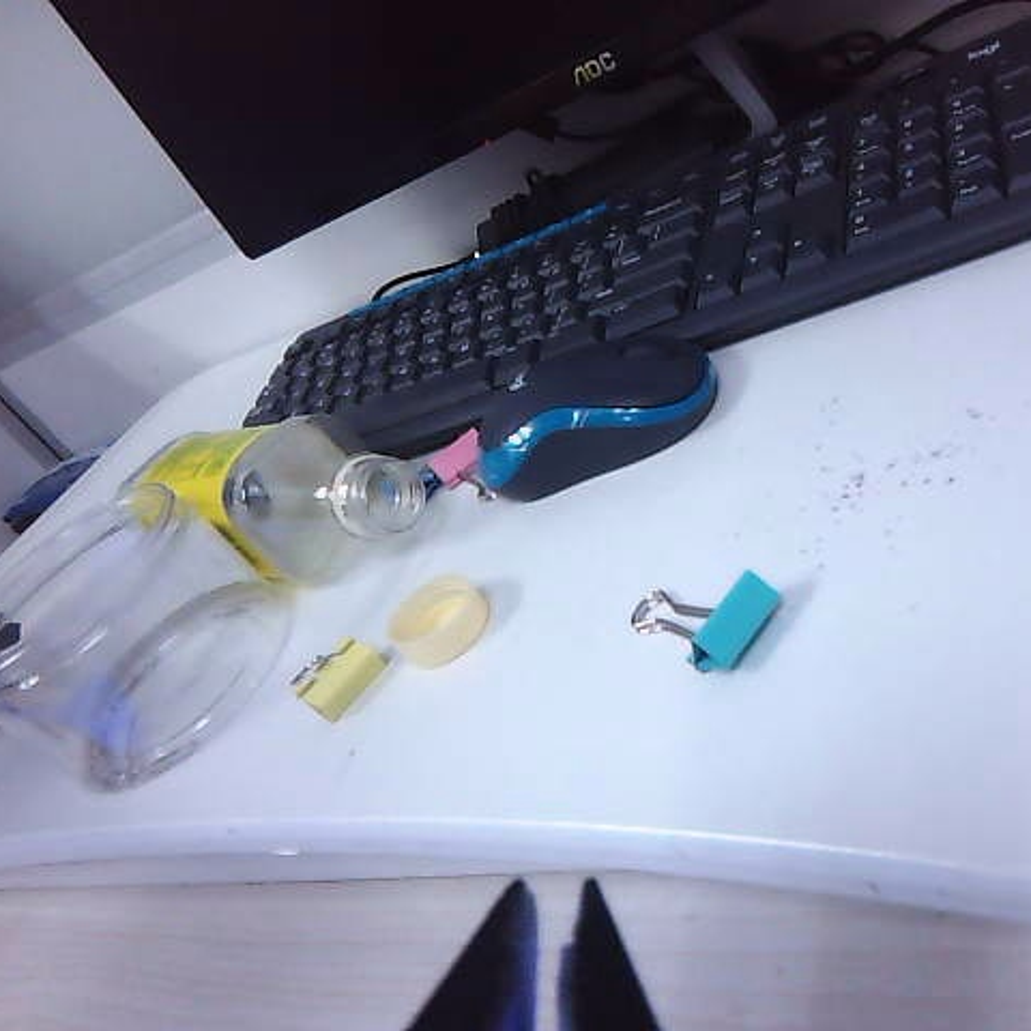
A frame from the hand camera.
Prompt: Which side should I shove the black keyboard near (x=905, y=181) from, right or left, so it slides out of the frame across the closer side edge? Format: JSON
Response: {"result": "left"}

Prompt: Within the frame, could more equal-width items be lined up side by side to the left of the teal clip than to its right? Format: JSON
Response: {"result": "yes"}

